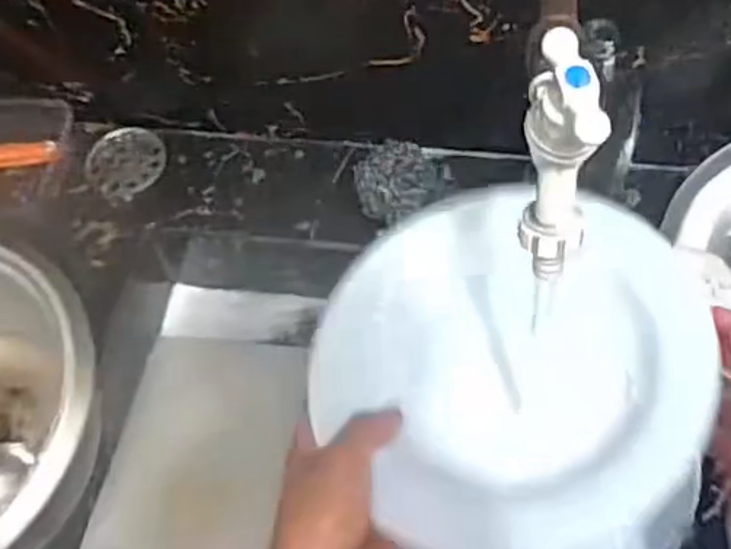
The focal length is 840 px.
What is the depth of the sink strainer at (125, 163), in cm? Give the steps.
Endpoints: (83, 163), (167, 162)
Actual size ≈ 7.7 cm
Size in the image = √((167 - 83)² + (163 - 162)²) = 84 px
Depth = focal length × actual size / size in the image = 840 × 7.7 / 84 = 77.0 cm
